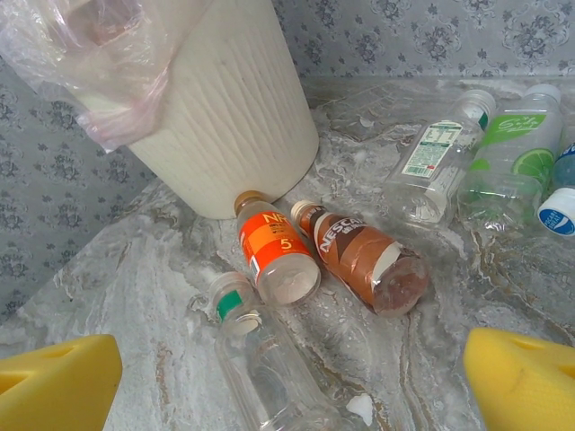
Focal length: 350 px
To bring the green tag @ [508, 127] into the middle of the view after focusing on the red-and-gold labelled bottle @ [386, 274], should I tell the operator to pan right or left? Right
If this picture were rotated 180 degrees, would the red-and-gold labelled bottle @ [386, 274] end up to the right or left of the orange NFC bottle @ [286, 273]? Left
If a pointer moved straight across the picture from left to right, would it pass the orange NFC bottle @ [286, 273] before the green tag @ [508, 127]? Yes
In a y-up frame laid over the photo, is the y component of the offset vector from the orange NFC bottle @ [286, 273] toward the green tag @ [508, 127] positive or negative? Positive
